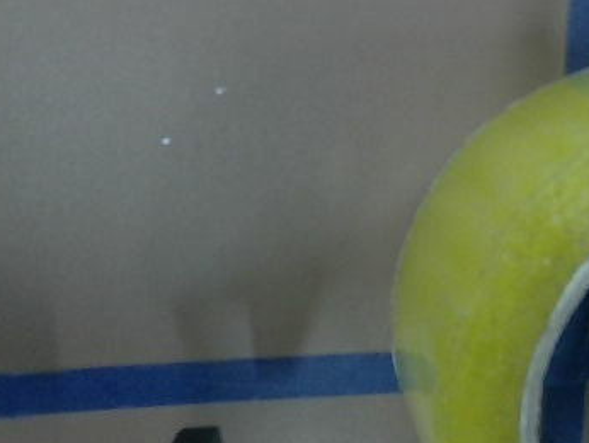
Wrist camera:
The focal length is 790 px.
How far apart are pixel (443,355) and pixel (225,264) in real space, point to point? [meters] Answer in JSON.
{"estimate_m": 0.05}
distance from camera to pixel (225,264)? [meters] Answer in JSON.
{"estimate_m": 0.16}
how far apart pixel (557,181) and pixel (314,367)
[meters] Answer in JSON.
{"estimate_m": 0.07}
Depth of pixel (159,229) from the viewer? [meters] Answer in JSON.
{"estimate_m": 0.16}
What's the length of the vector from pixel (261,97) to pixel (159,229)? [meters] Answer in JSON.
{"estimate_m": 0.03}
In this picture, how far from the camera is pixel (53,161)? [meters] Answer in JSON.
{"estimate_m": 0.15}
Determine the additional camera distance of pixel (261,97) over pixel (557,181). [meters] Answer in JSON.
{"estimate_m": 0.04}
